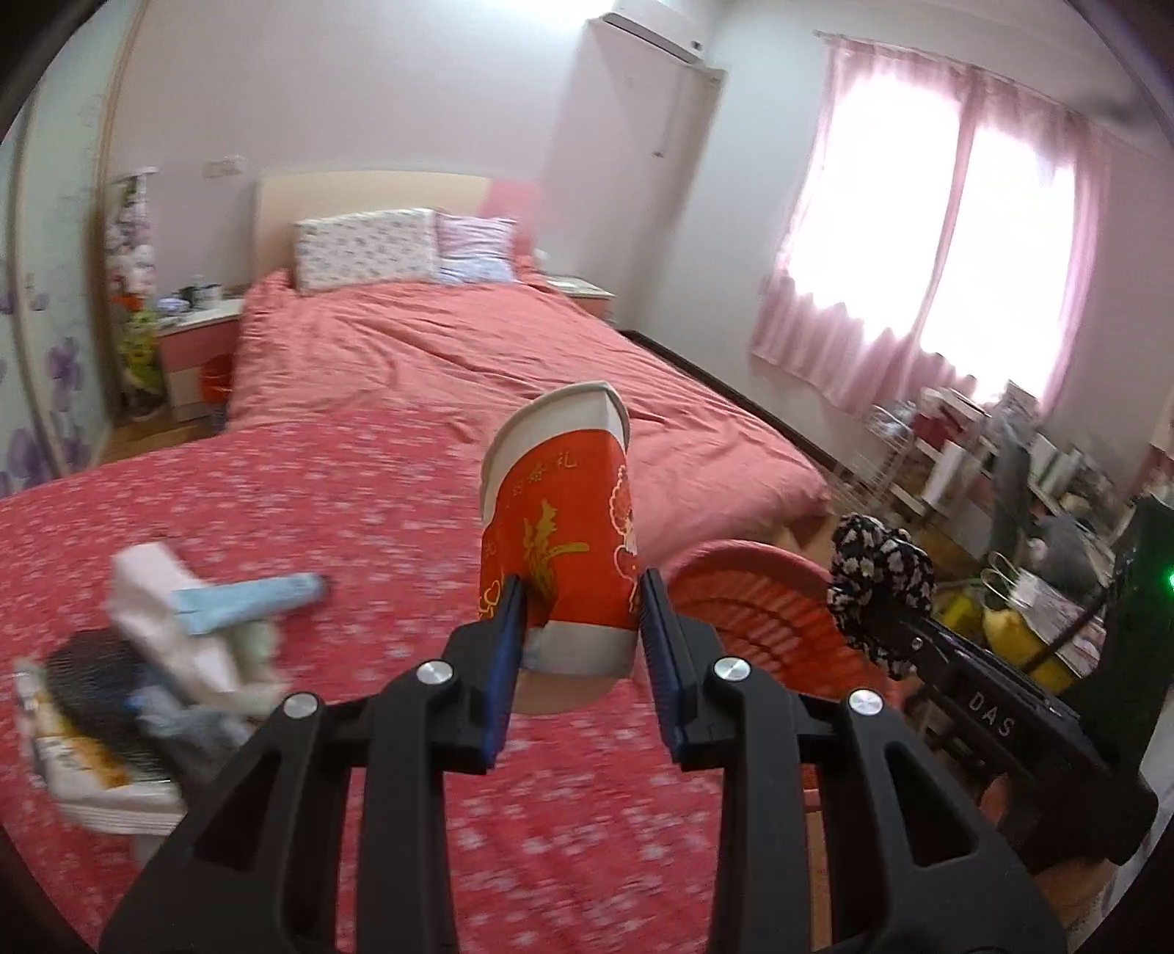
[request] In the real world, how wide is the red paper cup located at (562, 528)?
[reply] Side to side, the width of the red paper cup located at (562, 528) is about 4.5 centimeters.
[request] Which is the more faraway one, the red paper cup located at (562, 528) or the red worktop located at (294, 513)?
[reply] Of the red paper cup located at (562, 528) and the red worktop located at (294, 513), the one sitting further away is the red worktop.
